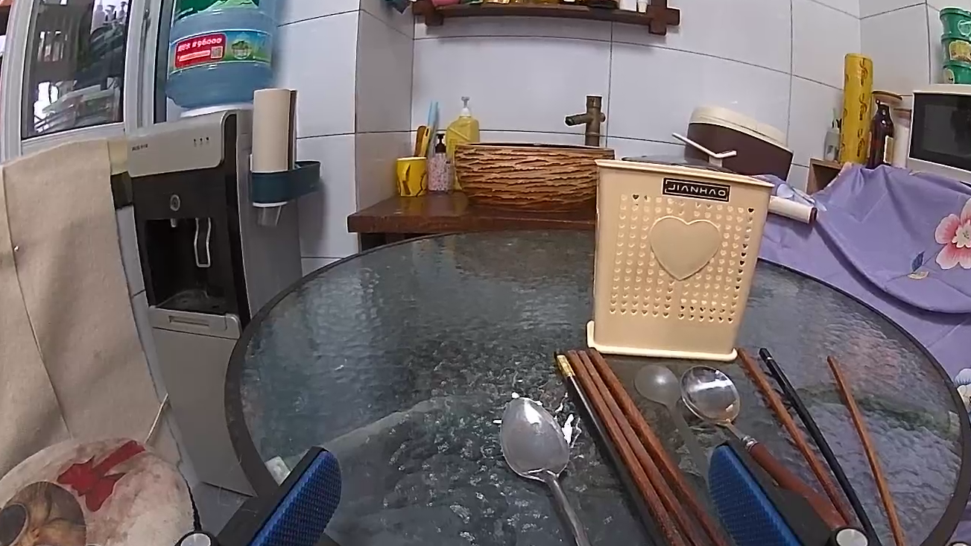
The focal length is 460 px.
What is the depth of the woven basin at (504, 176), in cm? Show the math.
True size ≈ 13.9 cm
Opposite edges: (532, 209), (534, 144)
Size in pixels = √((534 − 532)² + (209 − 144)²) = 65 px
Distance = focal length × true size / size in pixels = 460 × 13.9 / 65 = 98.4 cm
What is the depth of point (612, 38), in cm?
115.6
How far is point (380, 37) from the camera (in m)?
0.952
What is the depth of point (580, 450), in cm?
26.4
